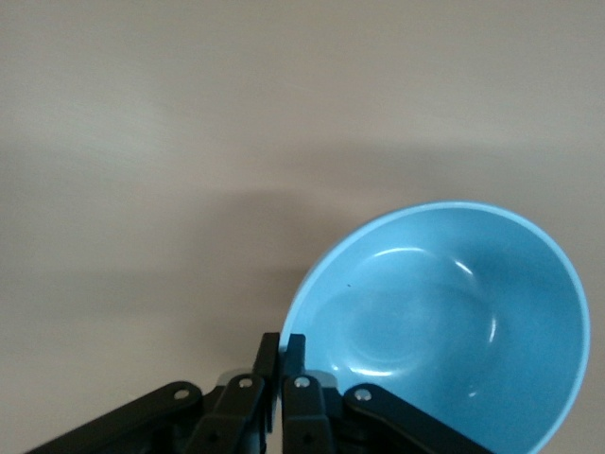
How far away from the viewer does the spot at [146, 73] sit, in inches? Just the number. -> 8.7
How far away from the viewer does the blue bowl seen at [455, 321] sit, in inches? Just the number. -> 7.2
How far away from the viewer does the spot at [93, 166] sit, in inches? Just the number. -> 9.0
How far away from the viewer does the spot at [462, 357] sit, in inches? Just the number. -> 7.2
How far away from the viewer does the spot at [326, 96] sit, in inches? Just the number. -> 9.3
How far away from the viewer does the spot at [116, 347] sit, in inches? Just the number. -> 10.1
